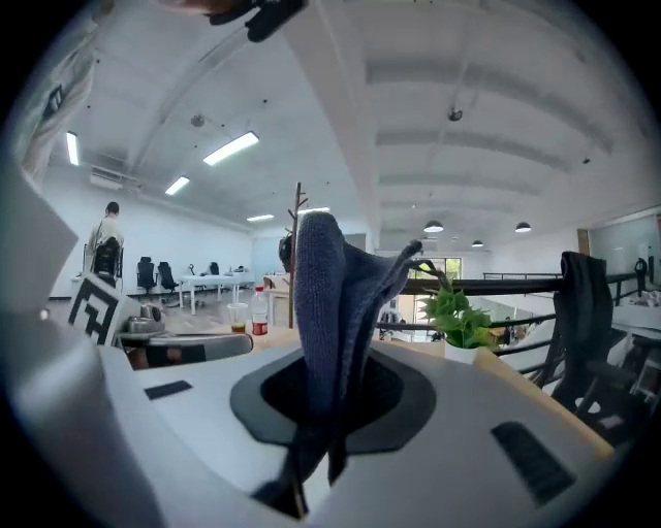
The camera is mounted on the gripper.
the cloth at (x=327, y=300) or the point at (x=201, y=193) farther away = point at (x=201, y=193)
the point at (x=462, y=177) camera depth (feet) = 10
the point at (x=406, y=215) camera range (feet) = 17
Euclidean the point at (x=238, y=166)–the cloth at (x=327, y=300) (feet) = 15
